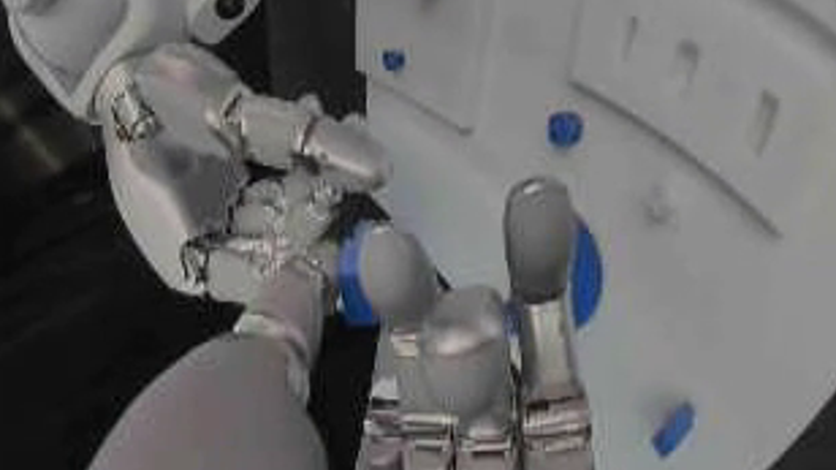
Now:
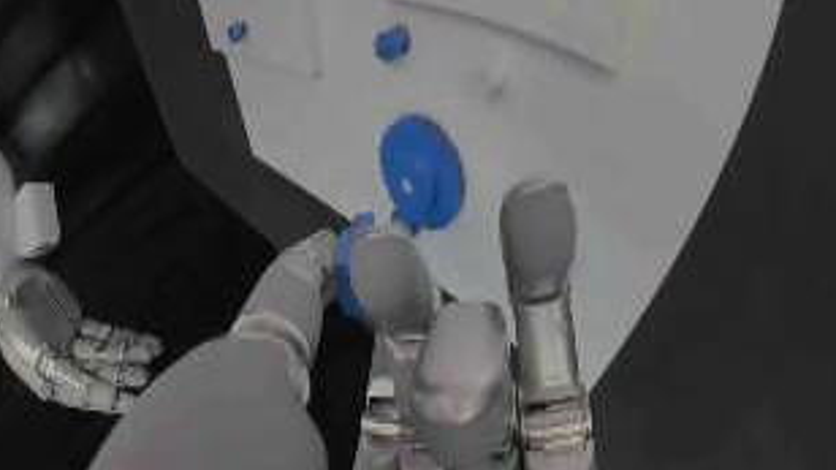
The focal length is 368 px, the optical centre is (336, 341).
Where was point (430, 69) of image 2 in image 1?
[598, 168]
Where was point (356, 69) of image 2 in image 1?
[516, 143]
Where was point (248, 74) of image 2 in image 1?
[389, 106]
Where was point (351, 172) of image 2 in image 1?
[476, 244]
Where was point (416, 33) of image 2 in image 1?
[591, 129]
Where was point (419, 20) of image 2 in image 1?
[598, 116]
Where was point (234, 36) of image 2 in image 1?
[389, 63]
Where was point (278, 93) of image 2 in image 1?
[417, 138]
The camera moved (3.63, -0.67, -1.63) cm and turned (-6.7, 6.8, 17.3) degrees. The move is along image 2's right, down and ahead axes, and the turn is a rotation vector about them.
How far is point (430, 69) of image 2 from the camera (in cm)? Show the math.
Match in image 1: (598, 168)
Lens distortion: too large to triangulate
Depth by eye ≈ 17.0 cm
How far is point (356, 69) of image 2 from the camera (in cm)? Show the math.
Match in image 1: (516, 143)
Lens distortion: too large to triangulate
Depth by eye ≈ 20.6 cm
